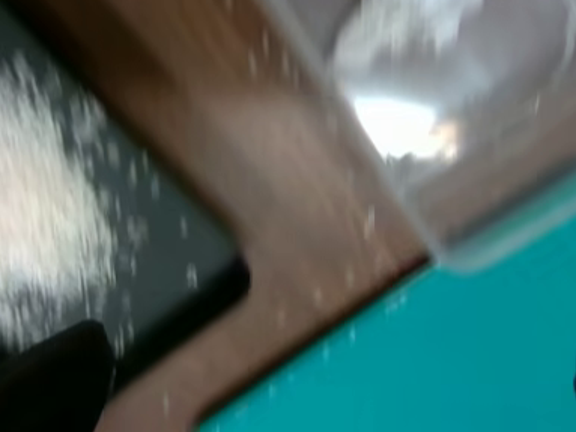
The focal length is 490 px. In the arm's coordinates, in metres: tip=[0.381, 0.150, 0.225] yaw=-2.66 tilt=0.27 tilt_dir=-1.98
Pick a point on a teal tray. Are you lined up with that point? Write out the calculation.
Teal tray: at (442, 369)
Where the gripper would land: (269, 126)
Gap right in the picture: about 0.131 m
Gap up in the picture: about -0.203 m
Picture right, in the arm's axes = (cos(yaw), sin(yaw)) = (cos(-2.66), sin(-2.66)) = (-0.886, -0.463)
Picture up, in the arm's axes = (-sin(yaw), cos(yaw)) = (0.463, -0.886)
Move = gap right * picture right + gap up * picture up = 0.131 * (-0.886, -0.463) + (-0.203) * (0.463, -0.886) = (-0.210, 0.119) m
New position = tip + move = (0.381, 0.150) + (-0.210, 0.119) = (0.171, 0.269) m
Distance to move = sqrt((-0.210)^2 + 0.119^2) = 0.241 m
Lined up (within 0.02 m)? 0.241 >= 0.02, so no
